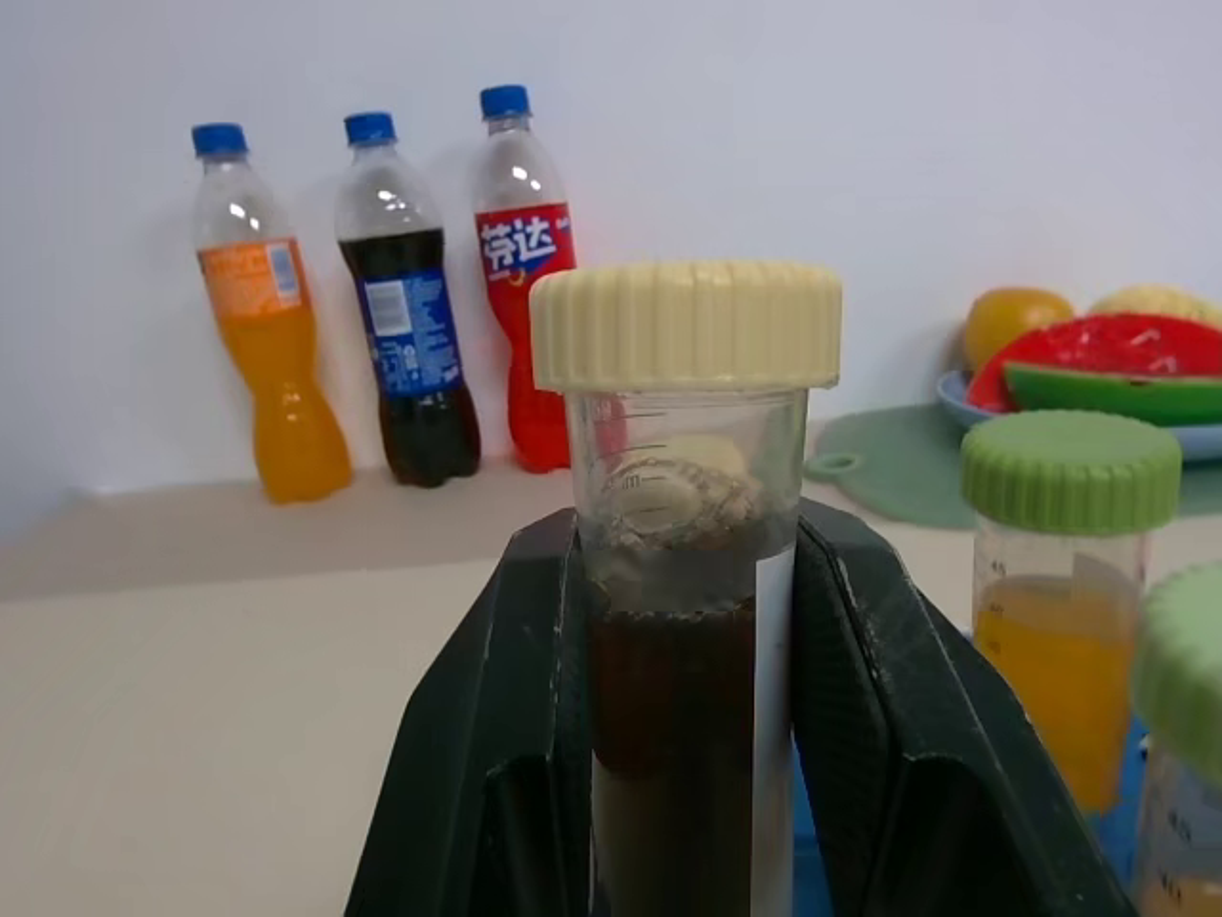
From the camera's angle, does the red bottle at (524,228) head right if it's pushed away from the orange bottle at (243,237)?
Yes.
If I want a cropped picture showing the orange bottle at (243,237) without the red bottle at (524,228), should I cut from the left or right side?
Right.
